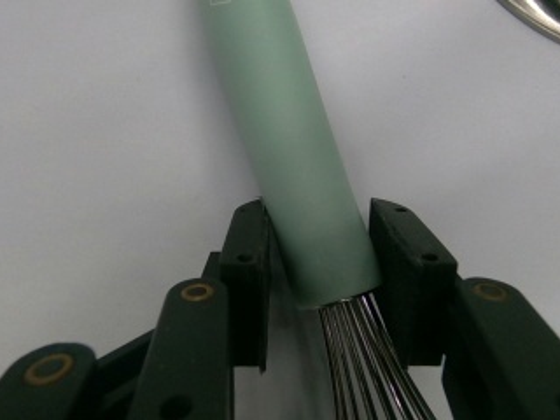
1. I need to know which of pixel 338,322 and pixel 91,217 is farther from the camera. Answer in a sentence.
My answer is pixel 91,217.
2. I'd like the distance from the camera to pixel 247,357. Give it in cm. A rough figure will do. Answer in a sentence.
The depth is 8 cm.
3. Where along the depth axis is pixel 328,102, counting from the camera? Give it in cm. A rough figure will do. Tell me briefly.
Roughly 12 cm from the viewpoint.
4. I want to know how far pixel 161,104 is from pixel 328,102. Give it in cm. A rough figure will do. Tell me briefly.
Close to 5 cm.
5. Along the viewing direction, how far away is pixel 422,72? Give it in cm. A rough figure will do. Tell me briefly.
About 12 cm from the camera.
